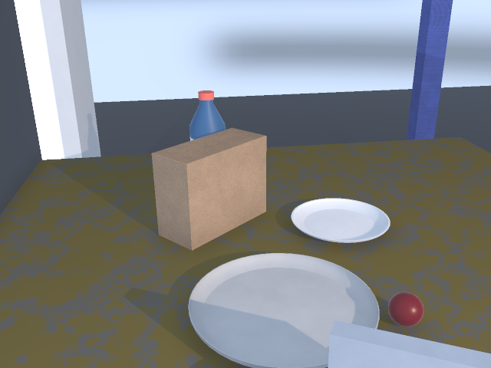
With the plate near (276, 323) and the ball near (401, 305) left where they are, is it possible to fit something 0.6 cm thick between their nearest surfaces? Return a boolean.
true
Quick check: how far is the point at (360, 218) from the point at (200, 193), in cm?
30.5 cm
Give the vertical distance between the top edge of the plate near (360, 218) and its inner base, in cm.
1.2 cm
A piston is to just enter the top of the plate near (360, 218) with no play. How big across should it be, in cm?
16.6 cm
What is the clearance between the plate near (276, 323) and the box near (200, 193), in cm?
9.3 cm
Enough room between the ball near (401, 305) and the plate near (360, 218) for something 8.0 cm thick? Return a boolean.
true
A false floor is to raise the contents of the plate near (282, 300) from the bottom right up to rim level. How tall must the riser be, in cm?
1.5 cm
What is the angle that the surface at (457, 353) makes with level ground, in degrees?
0 deg
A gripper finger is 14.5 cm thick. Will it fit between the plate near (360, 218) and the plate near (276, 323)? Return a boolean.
false
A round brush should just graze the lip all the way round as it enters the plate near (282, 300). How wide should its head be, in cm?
24.2 cm
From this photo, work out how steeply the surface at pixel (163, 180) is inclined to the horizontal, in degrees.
90 deg
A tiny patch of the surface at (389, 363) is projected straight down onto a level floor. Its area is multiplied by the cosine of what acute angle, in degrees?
90 deg
